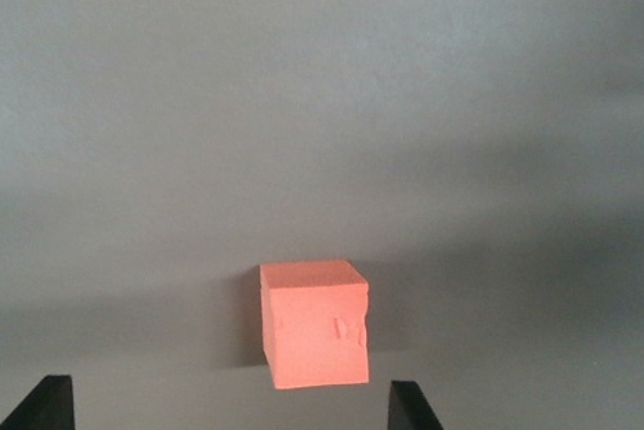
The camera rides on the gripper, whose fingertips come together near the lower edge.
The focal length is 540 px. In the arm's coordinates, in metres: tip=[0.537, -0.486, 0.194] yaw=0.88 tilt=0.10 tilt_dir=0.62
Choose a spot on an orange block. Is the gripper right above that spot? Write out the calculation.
Orange block: at (314, 302)
Going straight down, the gripper lands at: (222, 267)
Offset right in the image ≈ 0.052 m
Offset up in the image ≈ -0.009 m
Image right, in the arm's axes = (cos(yaw), sin(yaw)) = (cos(0.88), sin(0.88)) = (0.637, 0.771)
Image up, in the arm's axes = (-sin(yaw), cos(yaw)) = (-0.771, 0.637)
Move = offset right × image right + offset up × image up = 0.052 × (0.637, 0.771) + (-0.009) × (-0.771, 0.637) = (0.040, 0.034) m
New position = tip + move = (0.537, -0.486) + (0.040, 0.034) = (0.577, -0.452) m
Distance to move = √(0.040² + 0.034²) = 0.052 m
Lined up (within 0.02 m)? 0.052 ≥ 0.02, so no
